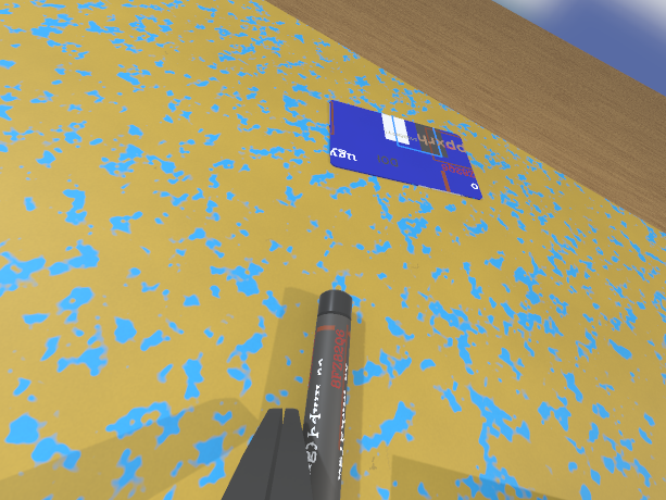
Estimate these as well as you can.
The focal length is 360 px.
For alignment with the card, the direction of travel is right.
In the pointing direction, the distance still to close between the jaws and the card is eleven centimetres.
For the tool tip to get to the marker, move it one centimetre to the right, zero centimetres up and zero centimetres forward.
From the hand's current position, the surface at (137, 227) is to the left.
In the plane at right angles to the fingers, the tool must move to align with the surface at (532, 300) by ten centimetres to the right and zero centimetres up.
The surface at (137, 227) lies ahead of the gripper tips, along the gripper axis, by four centimetres.
